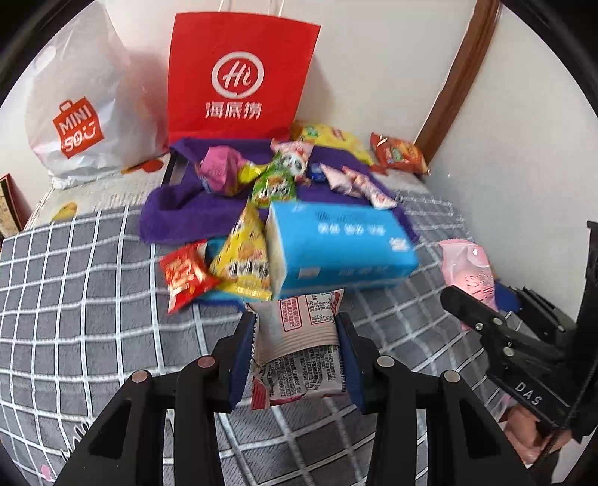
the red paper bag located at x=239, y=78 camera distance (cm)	27.5
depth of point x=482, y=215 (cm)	46.5
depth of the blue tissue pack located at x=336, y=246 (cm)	20.5
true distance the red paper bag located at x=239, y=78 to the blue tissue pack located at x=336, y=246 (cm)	31.3
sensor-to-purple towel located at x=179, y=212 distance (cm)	21.4
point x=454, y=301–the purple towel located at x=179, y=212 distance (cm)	25.6
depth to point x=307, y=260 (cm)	19.0
